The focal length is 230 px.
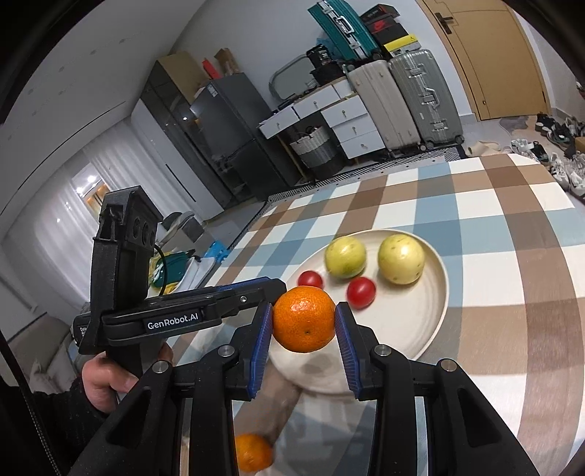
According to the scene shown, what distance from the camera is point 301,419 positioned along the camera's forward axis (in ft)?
0.549

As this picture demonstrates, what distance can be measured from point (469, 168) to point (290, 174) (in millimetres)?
2118

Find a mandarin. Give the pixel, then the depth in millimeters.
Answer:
(304, 319), 113 millimeters

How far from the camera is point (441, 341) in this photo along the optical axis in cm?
15.5

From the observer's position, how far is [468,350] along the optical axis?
0.438 ft

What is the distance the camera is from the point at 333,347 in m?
0.213

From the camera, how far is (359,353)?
77 millimetres

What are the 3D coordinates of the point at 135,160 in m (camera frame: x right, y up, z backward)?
(-2.726, 1.504, -2.661)

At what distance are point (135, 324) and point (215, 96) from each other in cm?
238.9

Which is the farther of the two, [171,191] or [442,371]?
[171,191]

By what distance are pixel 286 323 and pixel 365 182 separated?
413 millimetres

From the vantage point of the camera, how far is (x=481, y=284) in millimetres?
165

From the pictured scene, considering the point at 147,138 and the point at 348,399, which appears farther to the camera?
the point at 147,138

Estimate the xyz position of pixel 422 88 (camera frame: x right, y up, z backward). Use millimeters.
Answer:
(816, 1125, -1056)

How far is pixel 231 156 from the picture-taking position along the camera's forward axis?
2.262 metres

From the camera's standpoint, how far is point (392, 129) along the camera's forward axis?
1.420m

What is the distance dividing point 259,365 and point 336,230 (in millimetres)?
320

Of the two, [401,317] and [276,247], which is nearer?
[401,317]
